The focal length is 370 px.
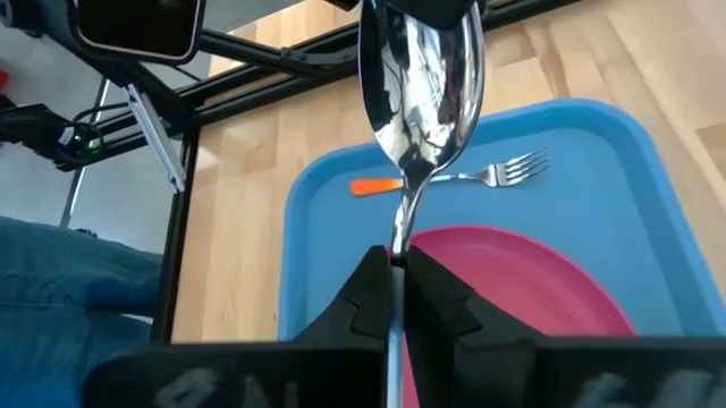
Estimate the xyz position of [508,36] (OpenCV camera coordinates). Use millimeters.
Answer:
(170, -193, 423)

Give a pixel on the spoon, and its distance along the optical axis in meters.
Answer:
[419,78], 0.084 meters

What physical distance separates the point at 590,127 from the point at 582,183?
0.06 metres

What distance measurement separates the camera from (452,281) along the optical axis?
79 mm

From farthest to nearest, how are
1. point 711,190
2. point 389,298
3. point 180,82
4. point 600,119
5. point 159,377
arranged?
point 180,82
point 600,119
point 711,190
point 389,298
point 159,377

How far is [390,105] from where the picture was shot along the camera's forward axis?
0.09 metres

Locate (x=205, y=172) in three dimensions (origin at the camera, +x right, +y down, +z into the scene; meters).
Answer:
(-0.225, -0.044, 0.530)

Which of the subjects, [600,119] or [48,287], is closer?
[600,119]

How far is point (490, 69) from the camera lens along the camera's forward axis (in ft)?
1.36

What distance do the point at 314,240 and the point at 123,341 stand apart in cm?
66.4

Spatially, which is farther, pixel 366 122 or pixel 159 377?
pixel 366 122

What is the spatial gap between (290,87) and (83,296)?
65.2 cm

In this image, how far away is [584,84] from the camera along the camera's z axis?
0.37 metres

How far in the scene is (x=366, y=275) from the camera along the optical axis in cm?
8.2

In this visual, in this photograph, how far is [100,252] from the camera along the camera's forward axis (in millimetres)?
836

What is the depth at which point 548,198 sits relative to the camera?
337mm

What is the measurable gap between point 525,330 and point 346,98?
45.4 centimetres

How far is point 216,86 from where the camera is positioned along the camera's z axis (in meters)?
0.57
